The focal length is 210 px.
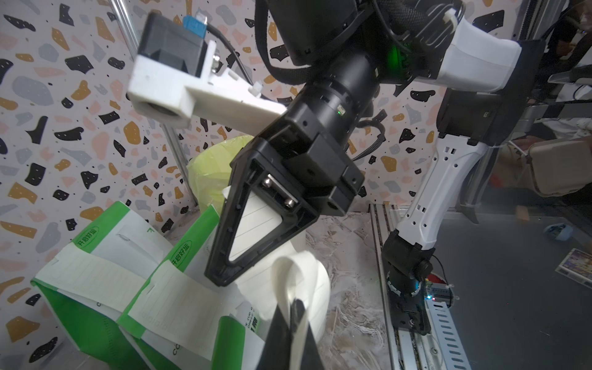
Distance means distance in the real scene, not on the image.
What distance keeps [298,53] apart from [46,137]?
643 millimetres

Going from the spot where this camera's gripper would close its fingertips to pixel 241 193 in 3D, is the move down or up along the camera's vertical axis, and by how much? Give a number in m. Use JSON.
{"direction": "up", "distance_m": 0.050}

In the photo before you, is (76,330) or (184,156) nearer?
(76,330)

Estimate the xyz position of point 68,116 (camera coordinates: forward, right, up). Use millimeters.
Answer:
(506, -545, 176)

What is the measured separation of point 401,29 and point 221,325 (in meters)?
0.284

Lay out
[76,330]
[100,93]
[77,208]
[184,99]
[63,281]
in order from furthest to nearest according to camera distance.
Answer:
[100,93] → [77,208] → [76,330] → [63,281] → [184,99]

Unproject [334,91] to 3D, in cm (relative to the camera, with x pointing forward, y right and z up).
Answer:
(15.4, 3.1, 7.0)

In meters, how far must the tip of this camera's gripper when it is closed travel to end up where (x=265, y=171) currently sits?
0.073

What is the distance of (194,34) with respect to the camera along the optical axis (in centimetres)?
11.5

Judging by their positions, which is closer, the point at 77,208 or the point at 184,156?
the point at 77,208

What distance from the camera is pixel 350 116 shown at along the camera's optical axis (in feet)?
0.530

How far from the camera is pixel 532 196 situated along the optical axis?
0.638 m

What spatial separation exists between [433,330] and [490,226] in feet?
1.335

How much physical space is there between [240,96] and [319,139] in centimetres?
5.5

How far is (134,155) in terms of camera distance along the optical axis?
2.177 feet

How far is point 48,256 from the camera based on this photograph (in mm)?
474

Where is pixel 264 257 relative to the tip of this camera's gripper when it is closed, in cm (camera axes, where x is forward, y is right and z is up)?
(4.9, -1.9, 0.8)

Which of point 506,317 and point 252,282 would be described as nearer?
point 252,282

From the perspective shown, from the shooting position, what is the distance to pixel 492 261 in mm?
529

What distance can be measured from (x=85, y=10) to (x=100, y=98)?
0.639ft

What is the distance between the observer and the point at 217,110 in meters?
0.137

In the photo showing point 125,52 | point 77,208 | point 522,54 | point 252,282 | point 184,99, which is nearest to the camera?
point 184,99

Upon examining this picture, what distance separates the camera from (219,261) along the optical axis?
13.1 centimetres

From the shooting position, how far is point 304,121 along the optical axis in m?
0.113

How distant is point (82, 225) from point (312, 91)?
68.9cm

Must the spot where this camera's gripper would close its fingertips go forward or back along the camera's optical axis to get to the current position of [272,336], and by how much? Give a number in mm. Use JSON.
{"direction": "back", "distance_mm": 23}

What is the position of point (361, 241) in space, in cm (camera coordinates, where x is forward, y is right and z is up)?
(63.0, 20.9, -13.8)
